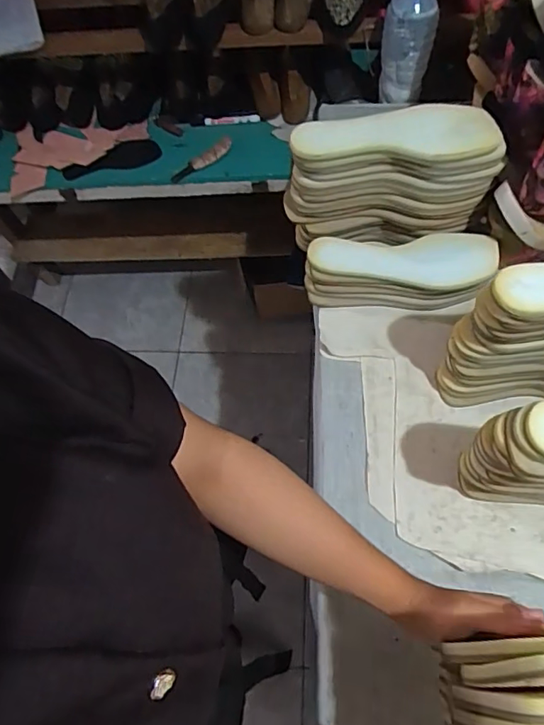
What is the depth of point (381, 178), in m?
0.62
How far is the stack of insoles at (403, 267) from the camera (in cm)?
68.9
